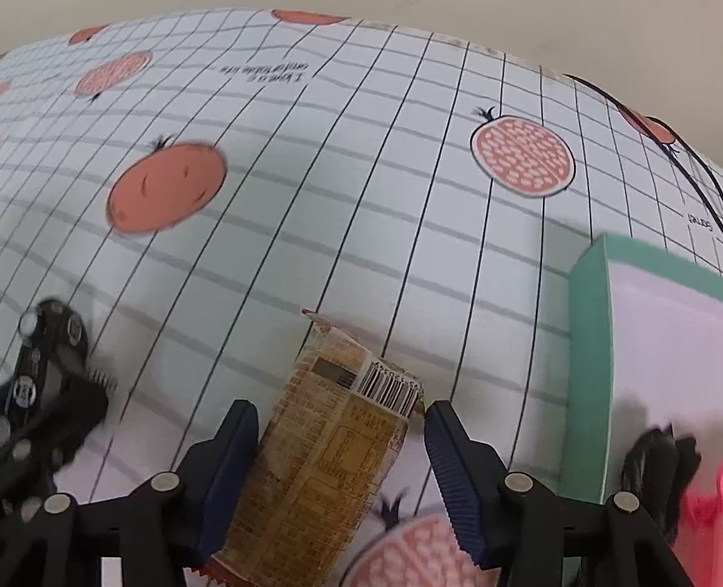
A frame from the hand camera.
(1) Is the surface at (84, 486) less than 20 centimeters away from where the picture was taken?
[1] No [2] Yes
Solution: 2
